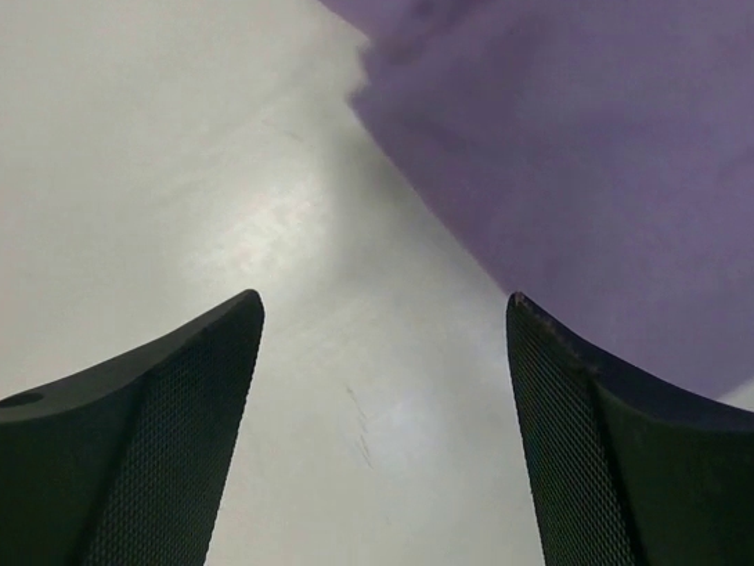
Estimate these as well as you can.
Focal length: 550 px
Input: For the lavender cloth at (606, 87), what's the left/right correction for the gripper? Round it.
Output: 8 cm to the right
Input: What is the forward (approach-axis) distance from the jaw tips to the lavender cloth? Round it.
Output: ~9 cm
